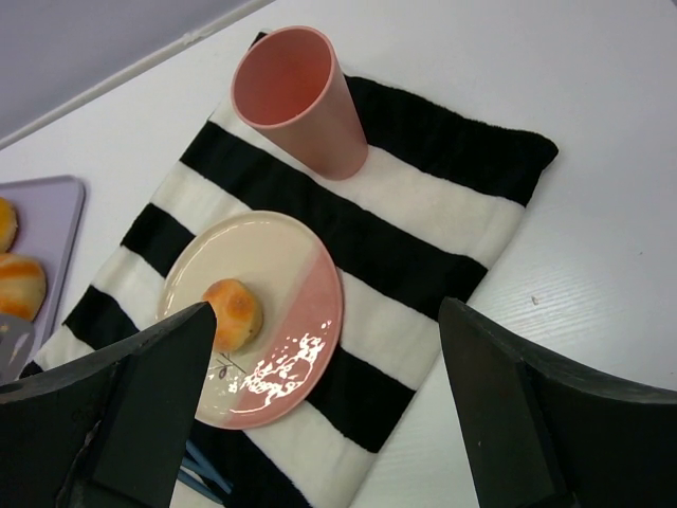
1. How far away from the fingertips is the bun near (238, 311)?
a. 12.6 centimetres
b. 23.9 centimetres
b
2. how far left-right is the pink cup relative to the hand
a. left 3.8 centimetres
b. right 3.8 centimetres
a
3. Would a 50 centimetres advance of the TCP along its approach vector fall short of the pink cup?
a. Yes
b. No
b
